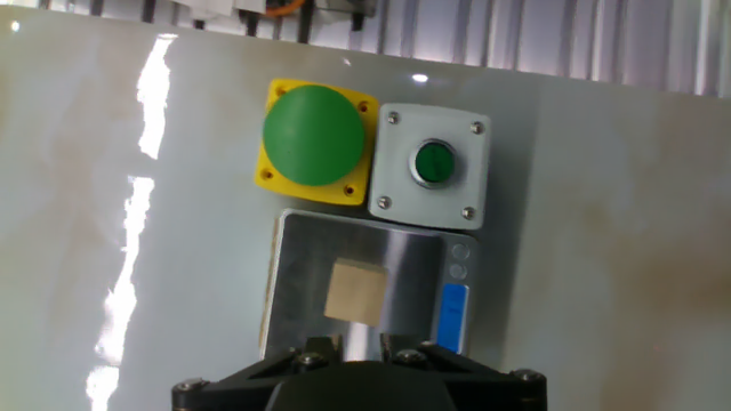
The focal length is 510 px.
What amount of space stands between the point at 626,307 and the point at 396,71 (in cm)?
24.0

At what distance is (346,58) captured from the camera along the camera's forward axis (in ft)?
1.262

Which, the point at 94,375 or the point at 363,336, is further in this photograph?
the point at 94,375

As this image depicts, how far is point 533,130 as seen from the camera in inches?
15.02

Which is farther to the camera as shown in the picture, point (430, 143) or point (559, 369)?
point (559, 369)

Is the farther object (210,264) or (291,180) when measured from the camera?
(210,264)

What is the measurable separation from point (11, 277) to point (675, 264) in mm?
482

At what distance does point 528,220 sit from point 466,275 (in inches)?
3.54

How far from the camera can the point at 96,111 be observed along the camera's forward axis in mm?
382

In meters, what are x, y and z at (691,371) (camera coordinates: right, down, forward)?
(0.232, 0.123, 0.372)

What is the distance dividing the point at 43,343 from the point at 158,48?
23.0 cm

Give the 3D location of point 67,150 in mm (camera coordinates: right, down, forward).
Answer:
(-221, -37, 381)

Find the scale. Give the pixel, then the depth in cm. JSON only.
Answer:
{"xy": [407, 257], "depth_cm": 31.2}

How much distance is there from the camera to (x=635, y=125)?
1.251ft

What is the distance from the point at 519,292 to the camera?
37.6 centimetres

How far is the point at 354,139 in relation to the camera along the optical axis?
0.298 metres

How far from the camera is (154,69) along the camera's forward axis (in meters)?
0.384

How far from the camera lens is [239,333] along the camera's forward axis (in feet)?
1.229
